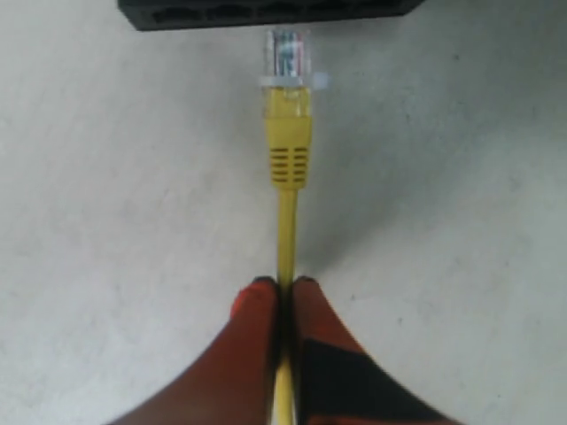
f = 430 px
pixel [454, 270] depth estimate	145 mm
camera depth of pixel [178, 122]	131 mm
depth to pixel [62, 258]	131 mm
pixel [275, 87] or pixel [548, 272] nearer camera	pixel [275, 87]
camera range to pixel [187, 200]	133 mm
pixel [511, 319] distance from viewpoint	149 mm
dist pixel [454, 270] to pixel [62, 258]	123 mm
